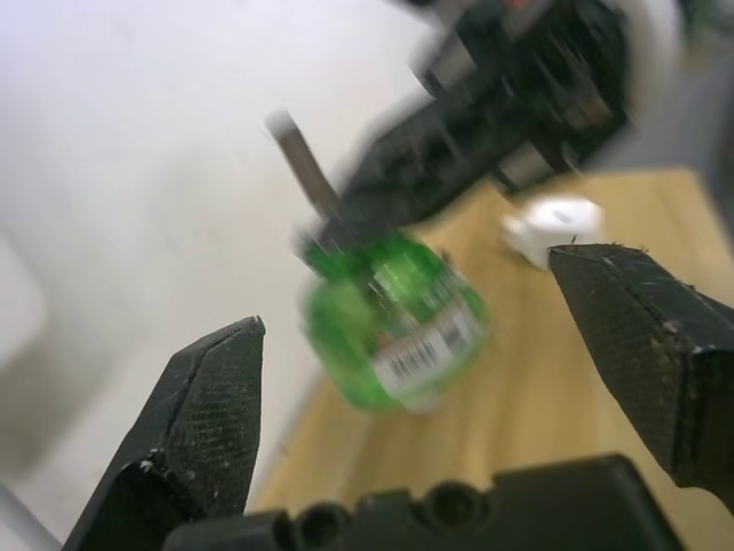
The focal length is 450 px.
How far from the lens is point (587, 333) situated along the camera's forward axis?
0.092 m

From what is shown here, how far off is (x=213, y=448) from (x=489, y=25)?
0.134 metres

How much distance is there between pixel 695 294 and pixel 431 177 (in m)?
0.086

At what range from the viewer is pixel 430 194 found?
0.474 feet

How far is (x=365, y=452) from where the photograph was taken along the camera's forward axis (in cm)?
30.5

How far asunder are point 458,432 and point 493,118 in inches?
9.00

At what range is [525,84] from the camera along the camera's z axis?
0.438 feet

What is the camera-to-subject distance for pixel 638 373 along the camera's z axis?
0.073 meters

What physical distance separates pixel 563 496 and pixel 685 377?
0.026 m

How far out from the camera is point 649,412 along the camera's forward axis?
72 millimetres

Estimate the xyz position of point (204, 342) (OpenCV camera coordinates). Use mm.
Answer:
(-32, 13, 90)

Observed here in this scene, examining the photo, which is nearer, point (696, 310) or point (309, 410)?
point (696, 310)

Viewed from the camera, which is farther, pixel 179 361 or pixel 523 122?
pixel 523 122

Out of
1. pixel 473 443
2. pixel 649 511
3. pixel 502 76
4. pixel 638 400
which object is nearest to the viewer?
pixel 649 511

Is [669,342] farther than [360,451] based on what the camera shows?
No

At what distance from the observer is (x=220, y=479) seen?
74 millimetres

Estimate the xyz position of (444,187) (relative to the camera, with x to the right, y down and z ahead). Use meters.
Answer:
(0.025, -0.028, 0.145)

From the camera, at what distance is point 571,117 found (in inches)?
5.43

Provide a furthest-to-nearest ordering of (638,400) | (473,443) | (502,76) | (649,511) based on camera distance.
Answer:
(473,443)
(502,76)
(638,400)
(649,511)

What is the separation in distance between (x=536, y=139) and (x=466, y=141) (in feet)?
0.072

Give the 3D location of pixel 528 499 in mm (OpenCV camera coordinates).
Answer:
(19, 27, 54)

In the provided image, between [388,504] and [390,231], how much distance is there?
99 mm

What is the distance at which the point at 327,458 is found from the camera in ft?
1.006
